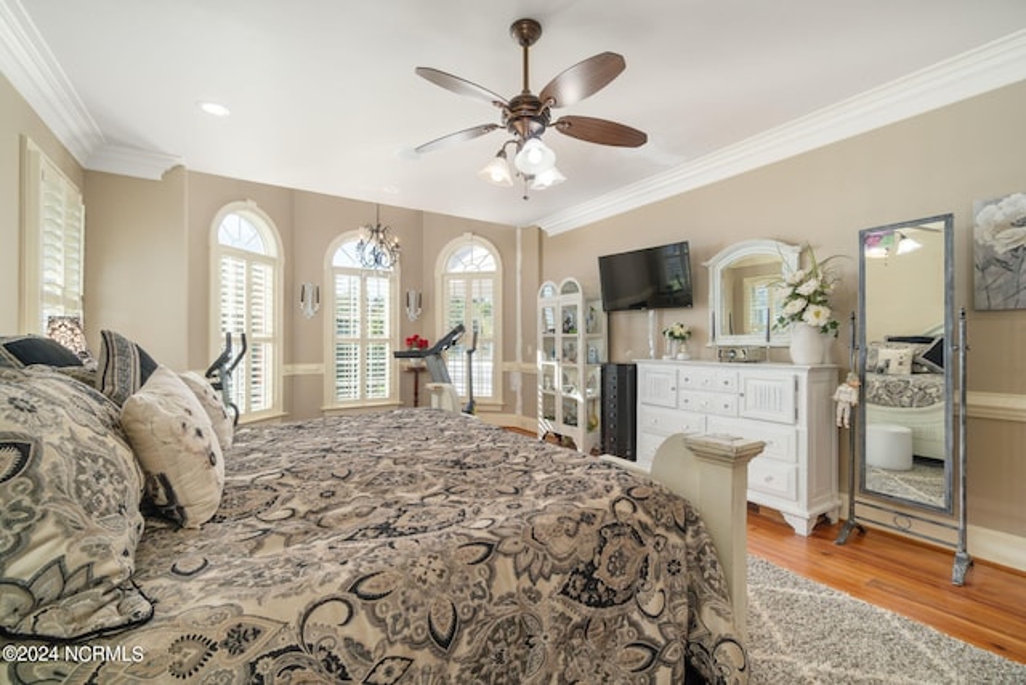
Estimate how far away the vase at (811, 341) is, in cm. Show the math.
Edges: (789, 338), (833, 338)
True size ~ 29.6 cm
Size in the image = 833 - 789 = 44 px
Focal length ~ 440 px
Depth = focal length * true size / size in the image = 440 * 29.6 / 44 = 296.0 cm
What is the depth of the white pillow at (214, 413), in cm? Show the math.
Edges: (184, 371), (230, 448)
True size ~ 35.8 cm
Size in the image = sqrt((230 - 184)**2 + (448 - 371)**2) = 90 px
Depth = focal length * true size / size in the image = 440 * 35.8 / 90 = 175.0 cm
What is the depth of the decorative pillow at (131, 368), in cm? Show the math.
Edges: (101, 330), (154, 372)
True size ~ 21.5 cm
Size in the image = sqrt((154 - 101)**2 + (372 - 330)**2) = 68 px
Depth = focal length * true size / size in the image = 440 * 21.5 / 68 = 139.1 cm
